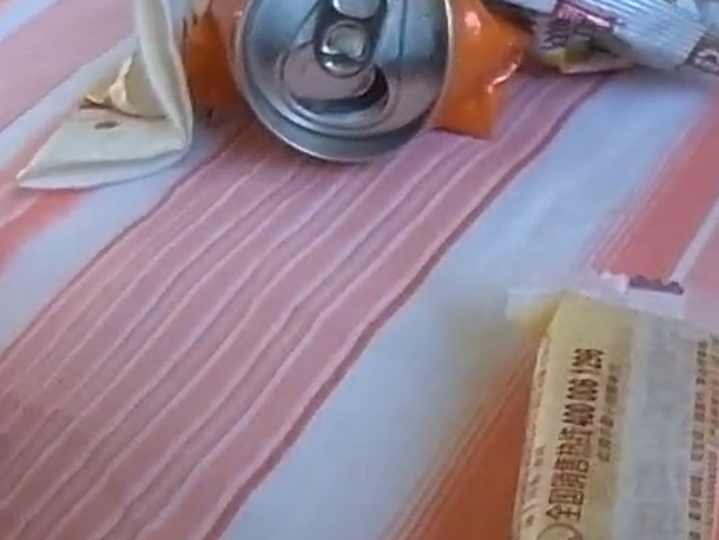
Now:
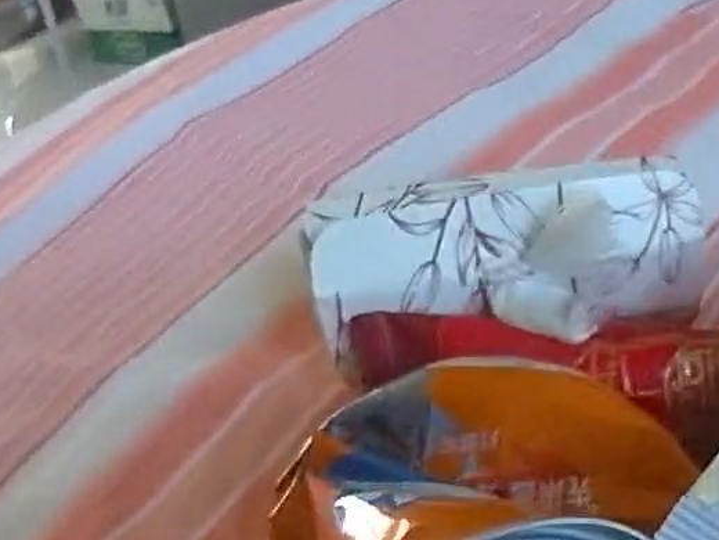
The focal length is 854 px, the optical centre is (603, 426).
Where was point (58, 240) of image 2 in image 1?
[33, 33]
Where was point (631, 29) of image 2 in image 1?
out of view
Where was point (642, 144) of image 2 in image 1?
out of view
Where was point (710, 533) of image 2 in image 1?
out of view
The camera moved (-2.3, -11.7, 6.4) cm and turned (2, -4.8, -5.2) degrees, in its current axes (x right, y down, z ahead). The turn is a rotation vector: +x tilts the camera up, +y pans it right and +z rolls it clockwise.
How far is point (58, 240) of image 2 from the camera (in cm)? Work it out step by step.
In image 1: (33, 33)
Lens distortion: too large to triangulate
Depth by eye: about 23.9 cm
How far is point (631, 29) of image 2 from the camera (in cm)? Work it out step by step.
In image 1: out of view, so can't triangulate
Depth by eye: about 30.3 cm
